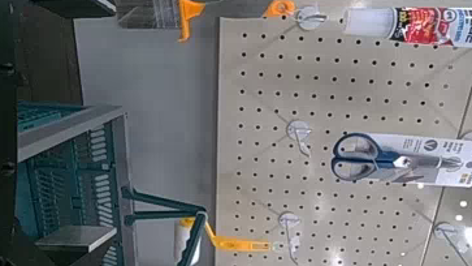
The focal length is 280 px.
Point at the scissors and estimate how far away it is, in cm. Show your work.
Position in the image: (362, 162)
Edge pixels: (334, 156), (454, 159)
Span in pixels = sqrt((454 - 334)^2 + (159 - 156)^2) = 120 px
True span: about 16.2 cm
Distance from the camera = focal length * true span / span in pixels = 280 * 16.2 / 120 = 37.8 cm
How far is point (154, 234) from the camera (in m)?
0.594
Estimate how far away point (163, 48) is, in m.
0.479
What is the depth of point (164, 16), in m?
0.357
